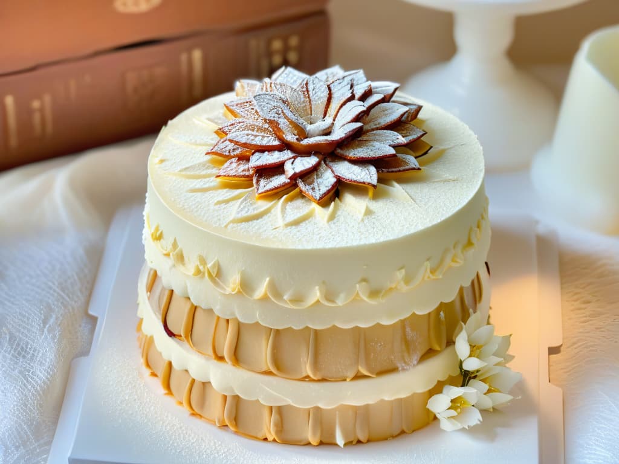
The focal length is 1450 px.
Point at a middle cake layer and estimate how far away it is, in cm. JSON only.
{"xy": [313, 342], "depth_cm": 64.7}
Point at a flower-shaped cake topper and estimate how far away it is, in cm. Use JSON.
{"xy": [316, 133], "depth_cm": 67.4}
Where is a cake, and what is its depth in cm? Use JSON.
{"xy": [320, 264], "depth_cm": 63.0}
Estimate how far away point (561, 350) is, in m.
0.740
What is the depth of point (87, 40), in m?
0.860
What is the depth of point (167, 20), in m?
0.880
